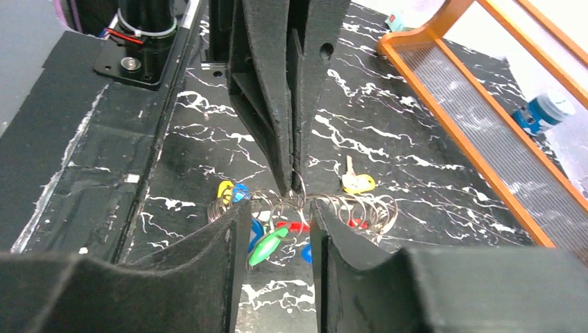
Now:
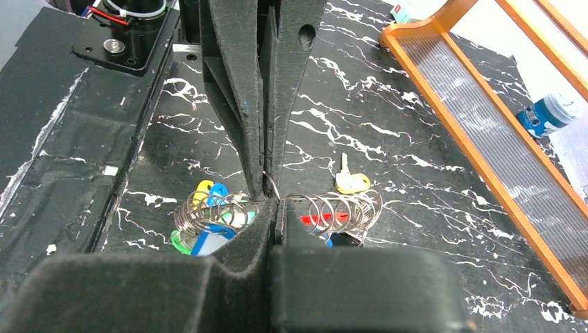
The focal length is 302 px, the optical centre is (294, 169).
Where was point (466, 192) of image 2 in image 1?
[467, 189]
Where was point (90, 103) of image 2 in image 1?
[111, 117]
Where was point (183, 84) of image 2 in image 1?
[195, 96]
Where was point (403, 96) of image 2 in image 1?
[402, 101]
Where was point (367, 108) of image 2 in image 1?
[368, 113]
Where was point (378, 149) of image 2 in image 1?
[380, 151]
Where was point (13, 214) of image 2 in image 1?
[47, 220]
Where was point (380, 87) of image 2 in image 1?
[379, 92]
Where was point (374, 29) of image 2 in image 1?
[370, 38]
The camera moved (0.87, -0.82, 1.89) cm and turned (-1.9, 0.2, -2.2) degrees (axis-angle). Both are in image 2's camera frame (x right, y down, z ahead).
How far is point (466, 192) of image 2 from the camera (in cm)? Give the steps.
Match in image 1: (467, 189)
Lens distortion: small
With the camera's turn undone = (467, 189) rotated by (1.9, -0.2, 2.2) degrees = (465, 186)
Disparity in y = 186 - 192 = -6 px, too small to triangulate
Depth ≈ 42.8 cm
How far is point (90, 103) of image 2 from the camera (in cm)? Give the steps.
Match in image 1: (111, 117)
Lens distortion: small
With the camera's turn undone = (111, 117) rotated by (1.9, -0.2, 2.2) degrees = (111, 99)
Disparity in x = 111 - 90 = 21 px
Pixels from centre = 111 - 294 = -183 px
Depth = (focal length × move right - pixels from centre × move ahead) / disparity = (302 × 0.87 - (-183) × 1.89) / 21 = (262.74 - (-345.87)) / 21 = 608.61 / 21 = 29.0 cm
